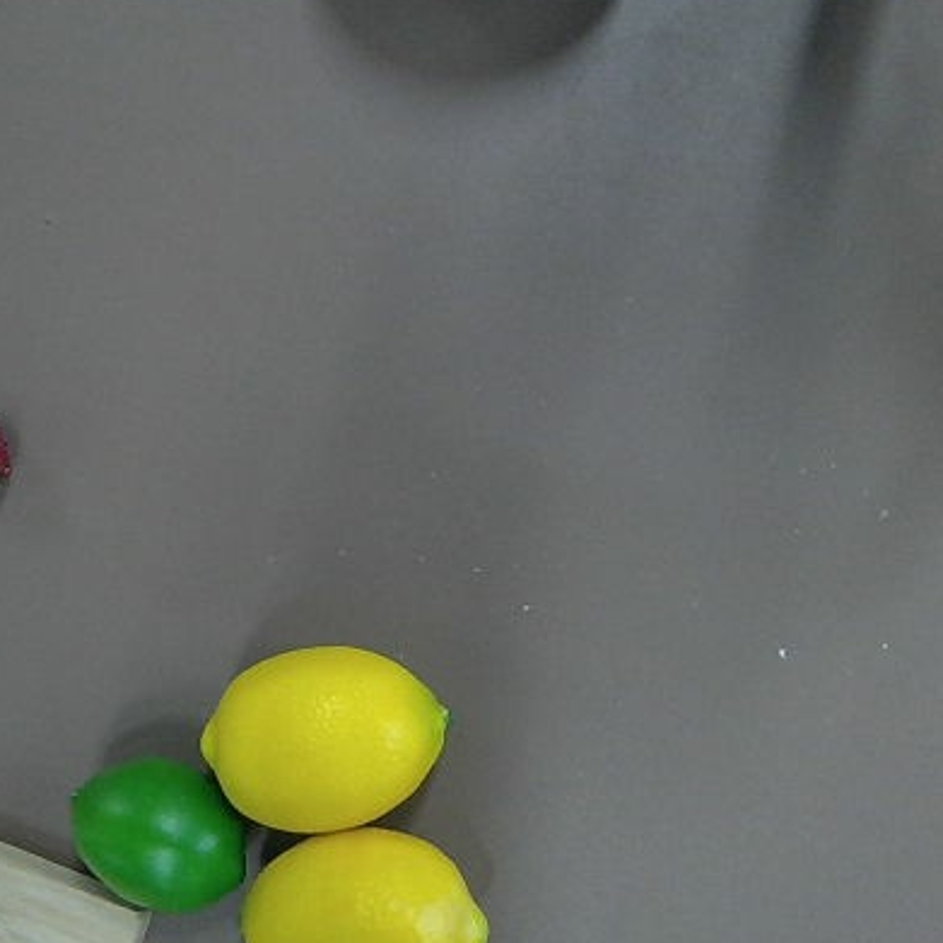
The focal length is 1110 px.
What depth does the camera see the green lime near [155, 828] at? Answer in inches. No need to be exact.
16 inches.
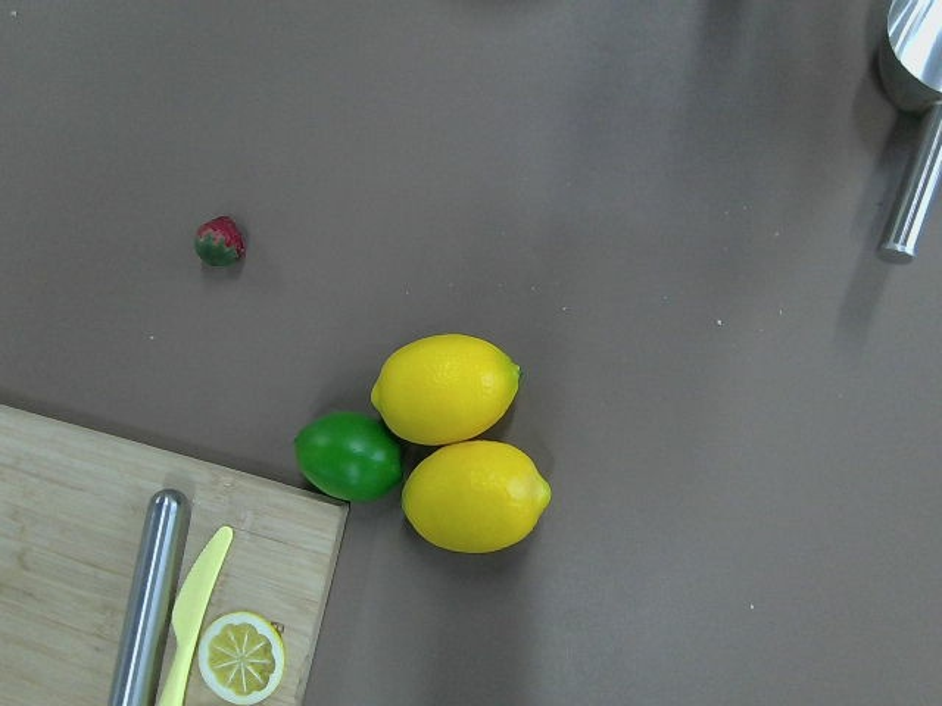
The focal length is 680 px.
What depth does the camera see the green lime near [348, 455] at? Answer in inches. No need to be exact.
16 inches.
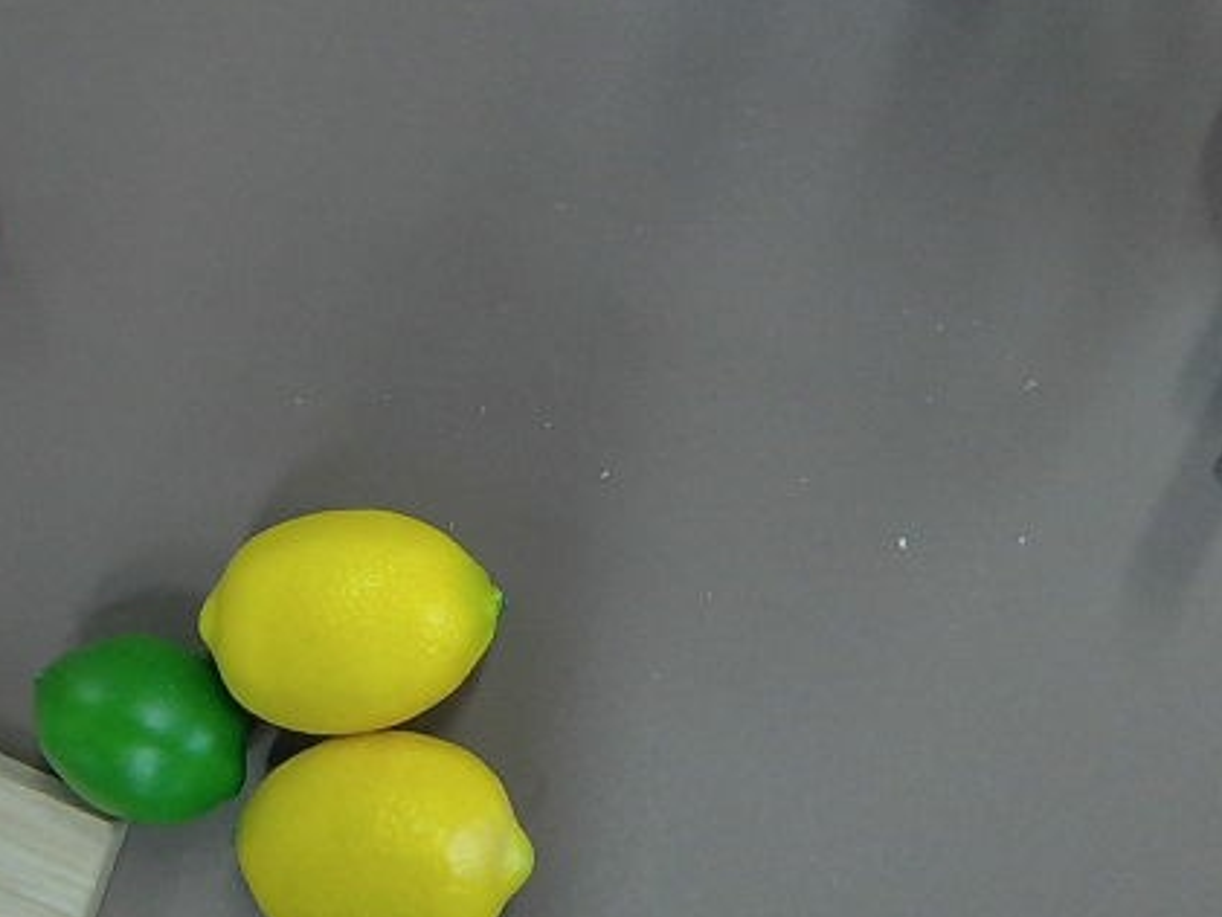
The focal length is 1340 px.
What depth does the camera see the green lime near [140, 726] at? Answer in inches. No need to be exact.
16 inches.
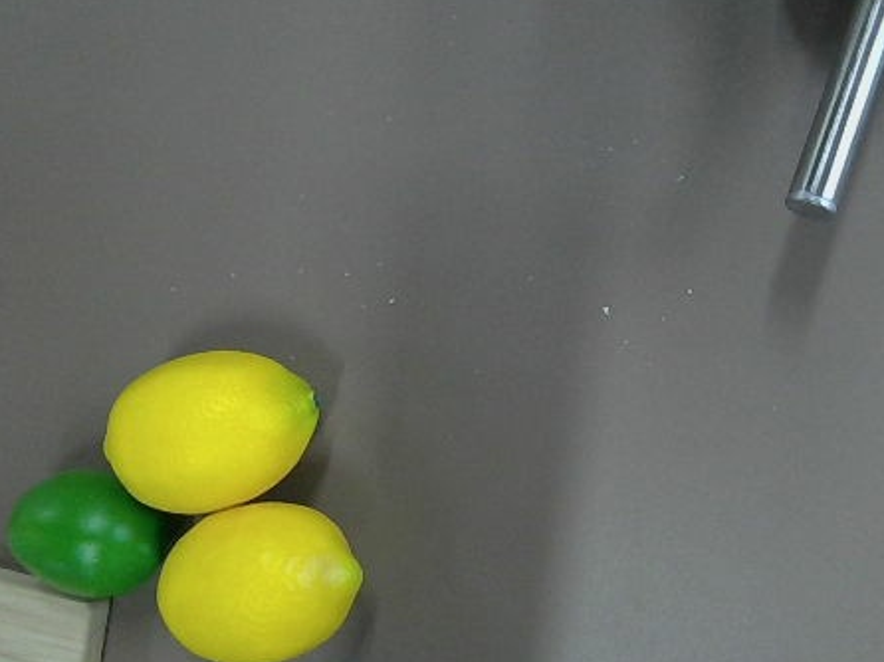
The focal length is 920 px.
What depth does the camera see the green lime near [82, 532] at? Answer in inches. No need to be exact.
15 inches.
